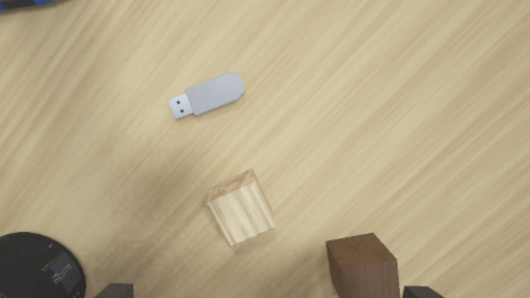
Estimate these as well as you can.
Which ways, and how much each, should the gripper shift so its fingertips land on the plug at (208, 95)?
A) 1.1 inches to the left; 2.5 inches up; 3.4 inches forward
B) 1.1 inches to the left; 2.5 inches down; 3.4 inches forward
C) 1.1 inches to the right; 2.5 inches down; 3.4 inches forward
D) 1.1 inches to the right; 2.5 inches up; 3.4 inches forward
A
Say the move that gets the fingers lined up with the cube at (240, 207).
0.4 inches to the left; 0.2 inches up
Please report the distance between the fingertips and the cube at (364, 273).
A) 15.3 inches
B) 3.7 inches
C) 1.9 inches
D) 7.6 inches
B
Does reaching pixel (174, 223) mean moving the hand left or right?
A) right
B) left
B
